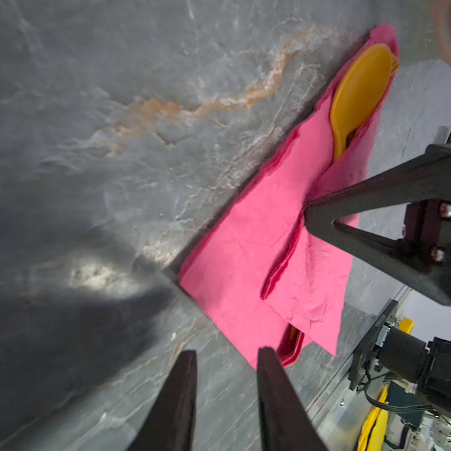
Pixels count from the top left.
Is the gripper pointing at the orange plastic utensils at (354, 104) tightly enough, meaning within 0.05 m? Yes or no?
no
How far ahead along the tool axis is the orange plastic utensils at (354, 104) from the TCP? Round it. Answer in a sentence.
Ignoring sideways offset, the orange plastic utensils at (354, 104) are ahead of the fingertips along the tool axis by 0.10 m.
